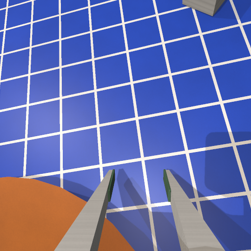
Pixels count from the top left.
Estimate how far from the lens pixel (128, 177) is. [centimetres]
14.7 cm
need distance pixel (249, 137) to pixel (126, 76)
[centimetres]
10.7 cm
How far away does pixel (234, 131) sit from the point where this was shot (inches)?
5.5 in
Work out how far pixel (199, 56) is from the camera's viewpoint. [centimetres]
16.3 cm
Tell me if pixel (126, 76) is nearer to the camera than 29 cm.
yes
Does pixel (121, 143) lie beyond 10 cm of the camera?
yes
